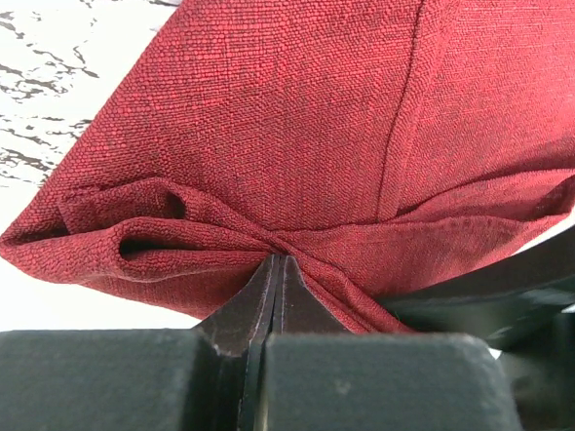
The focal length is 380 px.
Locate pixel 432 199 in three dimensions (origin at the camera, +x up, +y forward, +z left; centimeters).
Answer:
(0.8, 18.4, -7.1)

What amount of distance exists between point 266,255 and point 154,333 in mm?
111

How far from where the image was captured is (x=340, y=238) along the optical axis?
16.2 cm

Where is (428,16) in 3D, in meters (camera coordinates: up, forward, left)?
(0.068, 0.128, -0.048)

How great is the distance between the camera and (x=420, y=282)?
0.675 feet

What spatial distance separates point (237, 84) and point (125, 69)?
1.22 inches

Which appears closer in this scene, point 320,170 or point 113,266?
point 113,266

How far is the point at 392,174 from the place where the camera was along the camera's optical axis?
0.527ft

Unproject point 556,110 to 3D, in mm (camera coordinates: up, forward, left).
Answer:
(56, 200, -145)

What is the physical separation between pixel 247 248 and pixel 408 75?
0.086 meters

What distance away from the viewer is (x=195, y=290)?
5.73 inches

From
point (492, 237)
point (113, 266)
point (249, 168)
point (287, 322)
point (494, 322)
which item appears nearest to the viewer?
point (287, 322)

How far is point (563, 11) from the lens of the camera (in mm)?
162

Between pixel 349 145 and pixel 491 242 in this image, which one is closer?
pixel 349 145

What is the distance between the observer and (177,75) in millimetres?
104

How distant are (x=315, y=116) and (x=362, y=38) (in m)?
0.029

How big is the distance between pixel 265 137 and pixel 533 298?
0.111m

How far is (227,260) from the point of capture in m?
0.135

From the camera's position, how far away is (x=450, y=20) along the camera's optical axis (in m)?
0.136

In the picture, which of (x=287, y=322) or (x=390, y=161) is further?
(x=390, y=161)

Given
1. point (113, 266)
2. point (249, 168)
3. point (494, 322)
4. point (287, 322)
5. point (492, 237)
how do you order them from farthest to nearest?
point (492, 237)
point (494, 322)
point (249, 168)
point (113, 266)
point (287, 322)

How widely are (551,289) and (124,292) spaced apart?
14.6cm

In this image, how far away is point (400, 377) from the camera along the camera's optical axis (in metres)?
0.031
